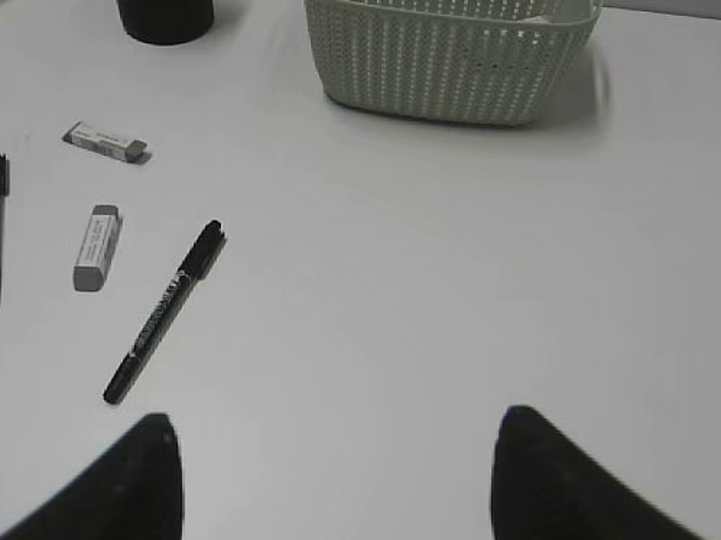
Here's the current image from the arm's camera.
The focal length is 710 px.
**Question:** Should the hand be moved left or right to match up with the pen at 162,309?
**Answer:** Left

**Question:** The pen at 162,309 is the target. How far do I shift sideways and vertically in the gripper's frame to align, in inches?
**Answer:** Left 3.8 in, then down 3.5 in

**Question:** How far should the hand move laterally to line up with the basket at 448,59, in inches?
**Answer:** Right 3.1 in

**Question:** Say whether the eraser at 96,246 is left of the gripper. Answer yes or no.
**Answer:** Yes

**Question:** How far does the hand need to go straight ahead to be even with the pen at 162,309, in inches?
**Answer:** ~10.7 in

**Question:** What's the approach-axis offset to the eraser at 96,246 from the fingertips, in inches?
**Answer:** ~12.2 in

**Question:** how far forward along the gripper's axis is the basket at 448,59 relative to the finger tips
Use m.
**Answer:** ~0.405 m

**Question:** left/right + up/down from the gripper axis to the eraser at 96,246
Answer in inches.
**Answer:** Left 5.6 in, then down 2.5 in

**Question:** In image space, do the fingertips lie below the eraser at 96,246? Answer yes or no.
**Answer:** Yes

